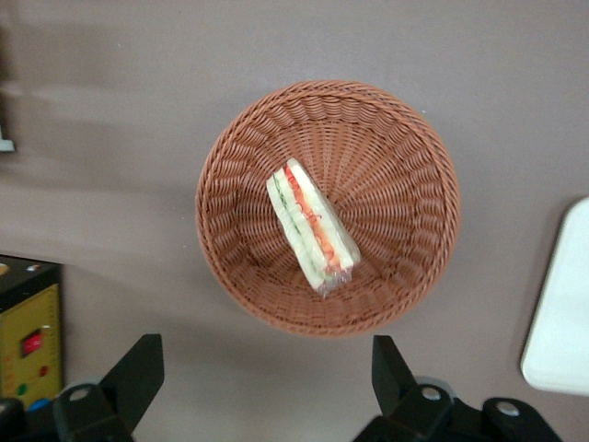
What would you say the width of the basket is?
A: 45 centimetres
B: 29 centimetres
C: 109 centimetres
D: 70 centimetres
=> B
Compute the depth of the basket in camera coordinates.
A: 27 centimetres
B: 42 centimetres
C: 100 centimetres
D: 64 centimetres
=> B
